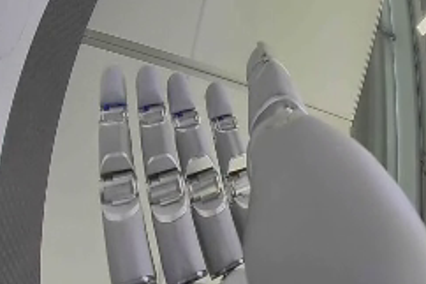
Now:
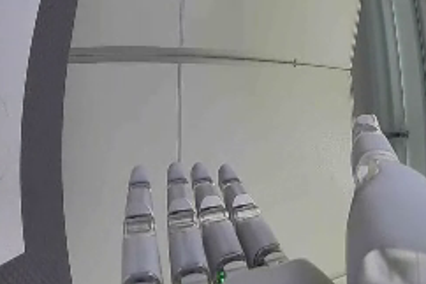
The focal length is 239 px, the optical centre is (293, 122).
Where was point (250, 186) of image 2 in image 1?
hidden
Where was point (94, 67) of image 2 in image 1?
[103, 54]
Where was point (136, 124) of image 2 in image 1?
[135, 123]
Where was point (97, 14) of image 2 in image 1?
[117, 3]
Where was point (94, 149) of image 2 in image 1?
[87, 135]
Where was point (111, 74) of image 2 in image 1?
[119, 66]
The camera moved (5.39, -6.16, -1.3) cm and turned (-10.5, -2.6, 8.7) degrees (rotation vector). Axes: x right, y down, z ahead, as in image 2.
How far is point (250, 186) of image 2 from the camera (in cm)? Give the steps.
In image 1: hidden, so can't triangulate
Depth ≈ 98.9 cm
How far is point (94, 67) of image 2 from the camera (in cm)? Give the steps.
In image 1: (103, 54)
Lens distortion: too large to triangulate
Depth ≈ 76.4 cm
